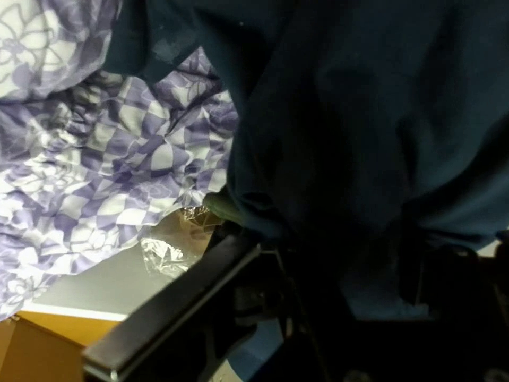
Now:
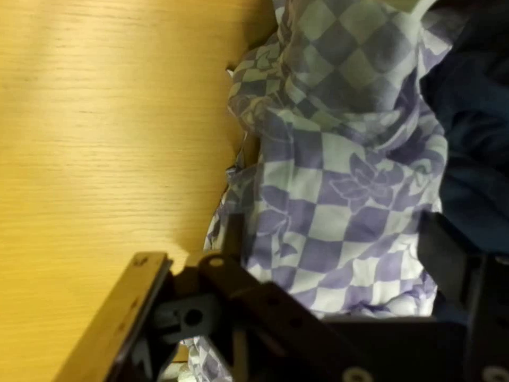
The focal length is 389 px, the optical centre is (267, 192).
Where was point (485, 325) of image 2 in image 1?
on the gripper
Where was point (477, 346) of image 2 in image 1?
on the gripper
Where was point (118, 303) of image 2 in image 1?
on the gripper
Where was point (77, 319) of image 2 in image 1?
out of view
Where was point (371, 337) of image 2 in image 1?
on the gripper
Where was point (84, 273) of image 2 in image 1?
out of view
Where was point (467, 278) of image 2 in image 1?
on the gripper
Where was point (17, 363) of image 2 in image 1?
out of view
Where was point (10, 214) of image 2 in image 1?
out of view
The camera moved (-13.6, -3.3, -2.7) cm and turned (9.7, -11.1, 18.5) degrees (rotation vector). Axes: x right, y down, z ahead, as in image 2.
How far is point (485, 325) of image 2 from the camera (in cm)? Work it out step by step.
Same point in image 1: it moves with the camera, so can't triangulate
Depth ≈ 8.5 cm
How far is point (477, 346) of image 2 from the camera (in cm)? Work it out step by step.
Same point in image 1: it moves with the camera, so can't triangulate
Depth ≈ 7.6 cm
